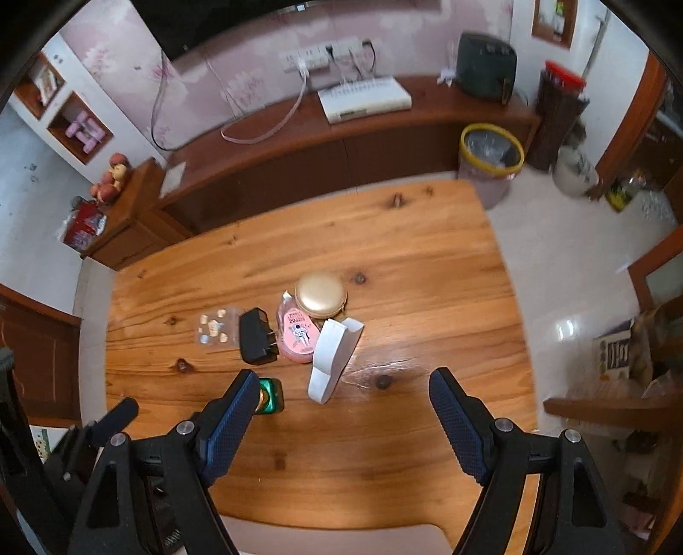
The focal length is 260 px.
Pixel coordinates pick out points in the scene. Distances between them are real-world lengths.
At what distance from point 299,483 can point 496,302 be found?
0.29 metres

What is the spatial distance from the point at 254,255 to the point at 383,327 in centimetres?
18.6

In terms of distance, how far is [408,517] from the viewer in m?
0.20

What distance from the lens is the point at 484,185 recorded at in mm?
828

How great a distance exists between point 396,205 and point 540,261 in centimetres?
93.8

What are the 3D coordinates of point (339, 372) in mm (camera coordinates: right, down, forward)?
(-6, 68, 248)

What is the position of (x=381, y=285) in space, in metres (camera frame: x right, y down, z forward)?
(0.038, -0.018, 0.282)

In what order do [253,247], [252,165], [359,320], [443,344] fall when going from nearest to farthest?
[443,344] < [359,320] < [253,247] < [252,165]

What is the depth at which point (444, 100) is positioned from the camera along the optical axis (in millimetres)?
752

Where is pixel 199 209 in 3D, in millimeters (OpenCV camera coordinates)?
(-657, -415, 1007)

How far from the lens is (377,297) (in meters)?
0.28

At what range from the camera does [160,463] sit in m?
0.06

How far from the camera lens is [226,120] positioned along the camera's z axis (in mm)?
941

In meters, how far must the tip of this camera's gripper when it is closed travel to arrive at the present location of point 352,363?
0.14

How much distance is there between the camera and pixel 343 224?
1.022 feet

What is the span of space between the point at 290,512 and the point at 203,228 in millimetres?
1268

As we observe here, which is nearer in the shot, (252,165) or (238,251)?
(238,251)

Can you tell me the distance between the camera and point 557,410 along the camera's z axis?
0.65 m

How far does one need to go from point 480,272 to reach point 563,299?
92.1cm

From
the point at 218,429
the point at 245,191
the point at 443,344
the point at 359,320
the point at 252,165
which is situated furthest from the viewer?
the point at 245,191

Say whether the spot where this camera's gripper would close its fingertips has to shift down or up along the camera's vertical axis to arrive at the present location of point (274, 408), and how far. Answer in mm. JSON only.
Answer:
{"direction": "down", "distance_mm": 69}

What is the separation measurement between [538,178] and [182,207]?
1732 mm

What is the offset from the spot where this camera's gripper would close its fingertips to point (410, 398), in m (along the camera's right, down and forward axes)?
(0.062, 0.059, 0.114)

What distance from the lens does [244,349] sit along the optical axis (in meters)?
0.26

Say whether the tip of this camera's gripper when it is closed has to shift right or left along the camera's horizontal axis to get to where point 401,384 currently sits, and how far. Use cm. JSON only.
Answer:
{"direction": "right", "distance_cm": 5.3}

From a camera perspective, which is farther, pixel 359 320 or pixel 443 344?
pixel 359 320

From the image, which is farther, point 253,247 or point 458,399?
point 253,247
